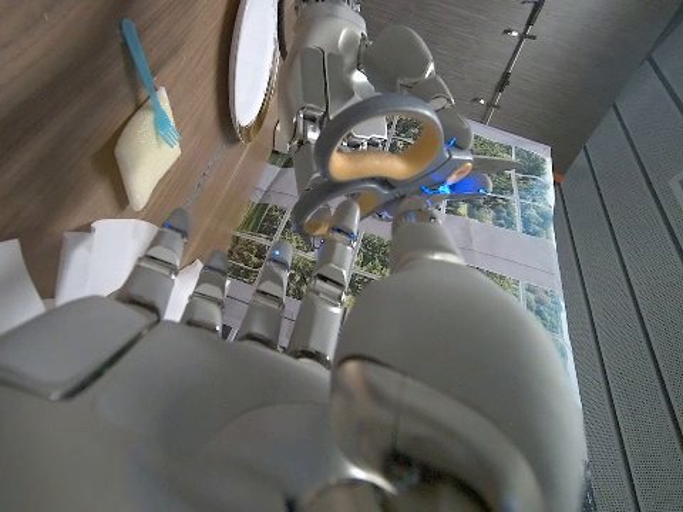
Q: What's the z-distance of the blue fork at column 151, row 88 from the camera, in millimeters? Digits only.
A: 299
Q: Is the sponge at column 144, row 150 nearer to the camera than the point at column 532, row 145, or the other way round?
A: sponge at column 144, row 150
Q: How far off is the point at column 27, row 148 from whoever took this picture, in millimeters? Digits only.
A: 197
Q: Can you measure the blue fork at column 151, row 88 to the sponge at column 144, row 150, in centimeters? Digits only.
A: 5.6
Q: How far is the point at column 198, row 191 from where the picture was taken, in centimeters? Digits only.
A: 50.5
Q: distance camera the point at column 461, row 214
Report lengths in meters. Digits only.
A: 0.931
